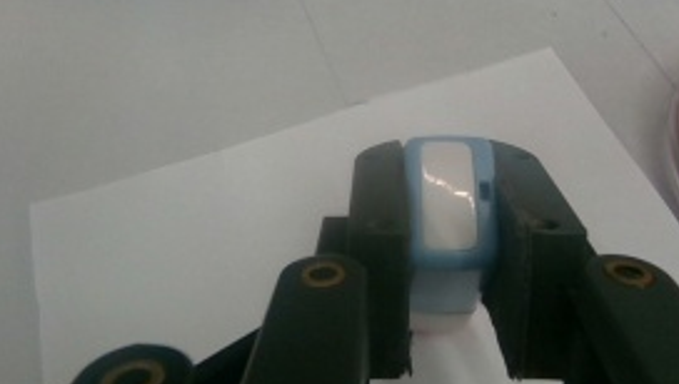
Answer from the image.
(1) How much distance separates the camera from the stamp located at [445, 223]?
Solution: approximately 8.0 cm
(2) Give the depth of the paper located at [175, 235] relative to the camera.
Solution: approximately 13.8 cm
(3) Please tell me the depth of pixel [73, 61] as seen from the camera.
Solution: approximately 16.4 cm
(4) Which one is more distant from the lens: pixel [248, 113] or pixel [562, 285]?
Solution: pixel [248, 113]
